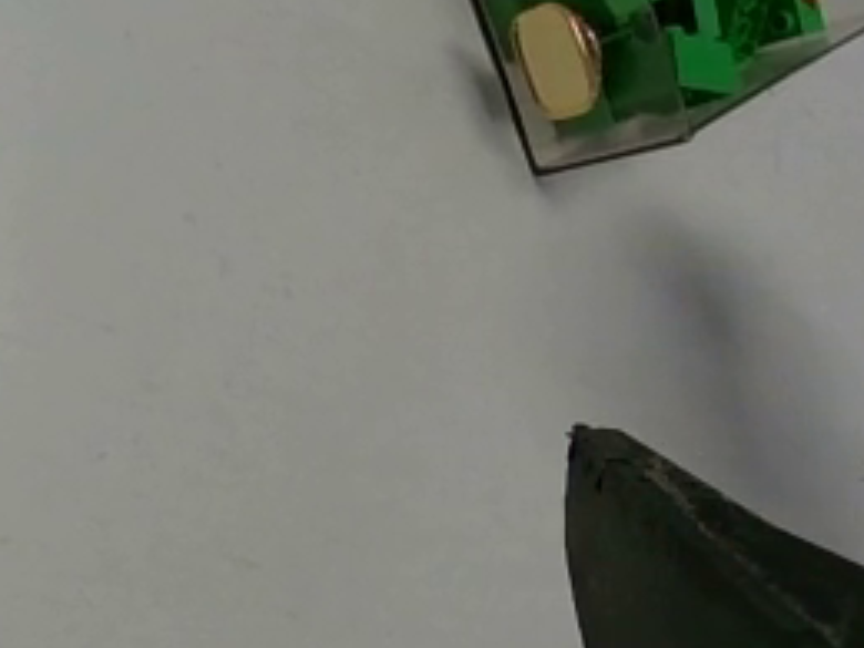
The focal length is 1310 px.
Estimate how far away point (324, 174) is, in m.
0.417
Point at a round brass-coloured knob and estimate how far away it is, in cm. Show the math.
Location: (553, 44)
Opposite edges: (538, 4), (584, 111)
Span in pixels = sqrt((584 - 538)**2 + (111 - 4)**2) = 116 px
Real span ~ 3.9 cm
Depth = focal length * real span / span in pixels = 1310 * 3.9 / 116 = 44.0 cm
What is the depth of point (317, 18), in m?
0.424
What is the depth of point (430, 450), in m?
0.429
